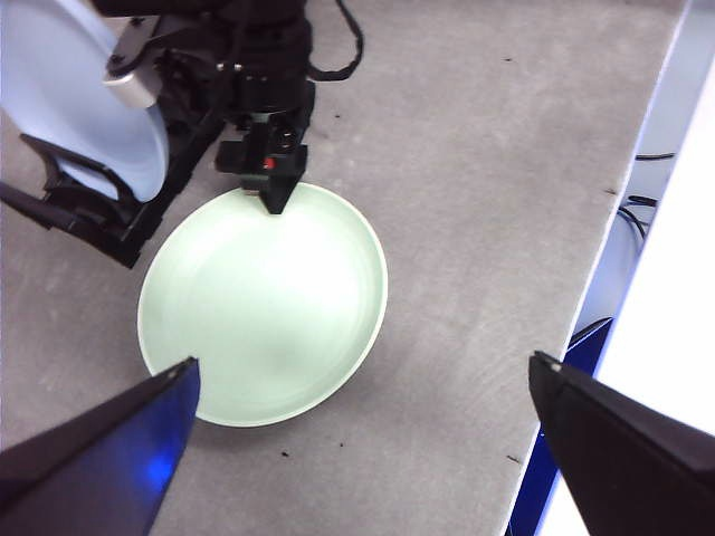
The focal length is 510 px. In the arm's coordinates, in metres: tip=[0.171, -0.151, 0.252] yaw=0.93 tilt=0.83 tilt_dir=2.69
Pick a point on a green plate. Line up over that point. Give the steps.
Green plate: at (263, 307)
Going straight down, the gripper lands at: (442, 460)
Gap right in the image ≈ -0.135 m
Gap up in the image ≈ 0.120 m
Image right, in the arm's axes = (cos(yaw), sin(yaw)) = (cos(0.93), sin(0.93)) = (0.598, 0.802)
Image up, in the arm's axes = (-sin(yaw), cos(yaw)) = (-0.802, 0.598)
Move = gap right × image right + gap up × image up = -0.135 × (0.598, 0.802) + 0.120 × (-0.802, 0.598) = (-0.177, -0.037) m
New position = tip + move = (0.171, -0.151) + (-0.177, -0.037) = (-0.006, -0.188) m
Length of the move = √((-0.177)² + (-0.037)²) = 0.181 m
Already lined up (within 0.02 m)? 0.181 ≥ 0.02, so no
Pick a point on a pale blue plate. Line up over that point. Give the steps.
Pale blue plate: at (78, 94)
Going straight down, the gripper lands at: (442, 460)
Gap right in the image ≈ -0.272 m
Gap up in the image ≈ 0.288 m
Image right, in the arm's axes = (cos(yaw), sin(yaw)) = (cos(0.93), sin(0.93)) = (0.598, 0.802)
Image up, in the arm's axes = (-sin(yaw), cos(yaw)) = (-0.802, 0.598)
Move = gap right × image right + gap up × image up = -0.272 × (0.598, 0.802) + 0.288 × (-0.802, 0.598) = (-0.394, -0.046) m
New position = tip + move = (0.171, -0.151) + (-0.394, -0.046) = (-0.223, -0.197) m
Length of the move = √((-0.394)² + (-0.046)²) = 0.397 m
Already lined up (within 0.02 m)? 0.397 ≥ 0.02, so no
